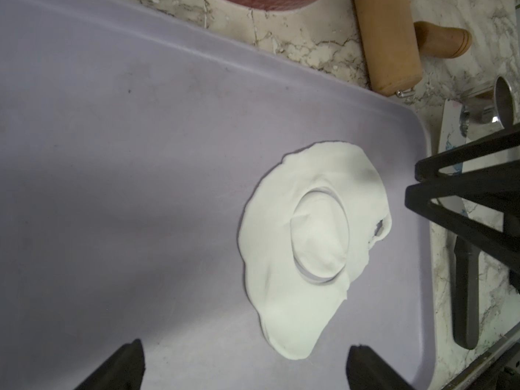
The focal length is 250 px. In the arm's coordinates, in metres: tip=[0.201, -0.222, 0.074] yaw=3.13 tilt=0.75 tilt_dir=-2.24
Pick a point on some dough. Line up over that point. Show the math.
Dough: at (316, 211)
Spot straight below the gripper: (194, 315)
Offset right in the picture ≈ 0.095 m
Offset up in the picture ≈ 0.063 m
Picture right, in the arm's axes = (cos(yaw), sin(yaw)) = (cos(3.13), sin(3.13)) = (-1.000, 0.012)
Picture up, in the arm's axes = (-sin(yaw), cos(yaw)) = (-0.012, -1.000)
Move = offset right · picture right + offset up · picture up = 0.095 · (-1.000, 0.012) + 0.063 · (-0.012, -1.000) = (-0.096, -0.062) m
New position = tip + move = (0.201, -0.222) + (-0.096, -0.062) = (0.105, -0.284) m
Distance to move = √((-0.096)² + (-0.062)²) = 0.114 m
Lined up already (within 0.02 m)? 0.114 ≥ 0.02, so no
